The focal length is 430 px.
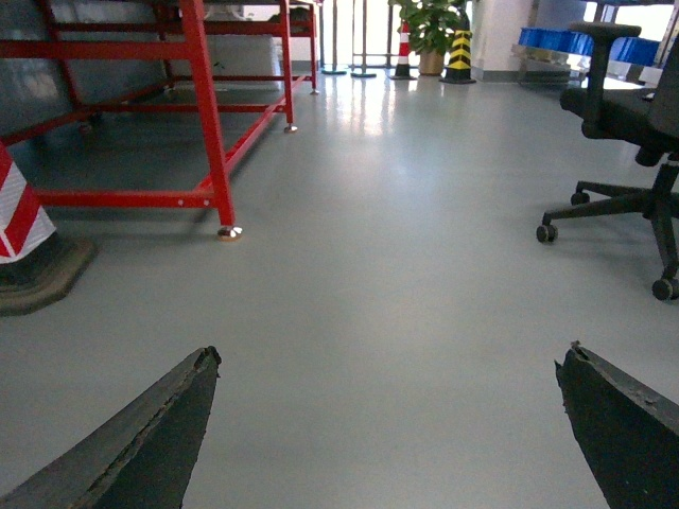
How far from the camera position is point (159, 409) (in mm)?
78

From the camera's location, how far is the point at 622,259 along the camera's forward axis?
128.7 centimetres

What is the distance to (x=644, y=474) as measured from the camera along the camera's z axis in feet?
0.243

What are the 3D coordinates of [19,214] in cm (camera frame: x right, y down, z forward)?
(-83.4, -12.5, 107.9)

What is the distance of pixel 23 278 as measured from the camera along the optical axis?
1.073 metres

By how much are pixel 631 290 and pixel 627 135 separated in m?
0.415

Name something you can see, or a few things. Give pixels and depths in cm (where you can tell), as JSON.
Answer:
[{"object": "plant", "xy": [430, 25]}, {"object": "yellow-black bollard", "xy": [458, 48]}, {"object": "black office chair", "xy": [626, 127], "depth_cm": 110.7}]

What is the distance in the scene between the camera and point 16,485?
66.7 cm

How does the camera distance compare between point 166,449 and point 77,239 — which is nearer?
point 166,449

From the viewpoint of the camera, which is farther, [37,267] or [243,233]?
[243,233]

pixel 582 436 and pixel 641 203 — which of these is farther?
pixel 641 203

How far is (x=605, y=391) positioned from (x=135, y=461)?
0.287 feet

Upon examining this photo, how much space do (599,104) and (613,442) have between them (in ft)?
4.428

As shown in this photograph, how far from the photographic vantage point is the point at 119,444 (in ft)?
0.230

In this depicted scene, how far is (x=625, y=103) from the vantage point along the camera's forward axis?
1.130 m

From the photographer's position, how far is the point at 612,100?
3.779ft

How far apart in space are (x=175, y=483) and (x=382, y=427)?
2.410 feet

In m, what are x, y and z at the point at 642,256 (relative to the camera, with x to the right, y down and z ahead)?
(0.919, -0.023, 1.308)
